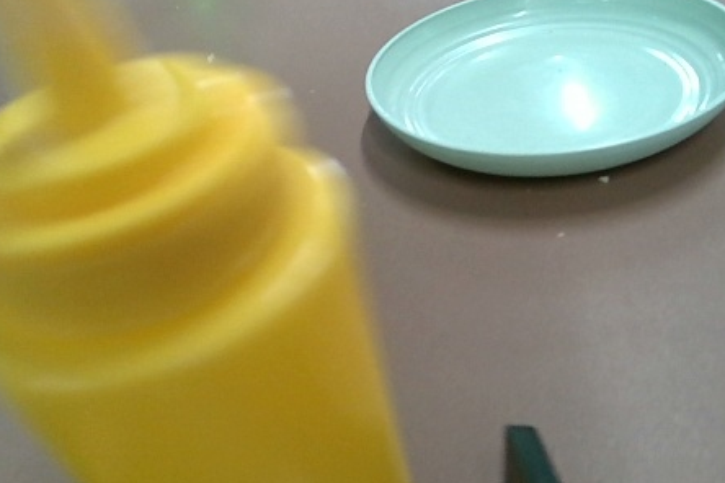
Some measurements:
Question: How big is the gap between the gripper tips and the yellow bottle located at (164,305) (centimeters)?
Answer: 11.4

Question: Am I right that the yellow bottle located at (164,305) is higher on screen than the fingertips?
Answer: Yes

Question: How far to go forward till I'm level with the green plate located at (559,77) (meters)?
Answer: 0.207

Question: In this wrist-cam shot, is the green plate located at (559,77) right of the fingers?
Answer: Yes

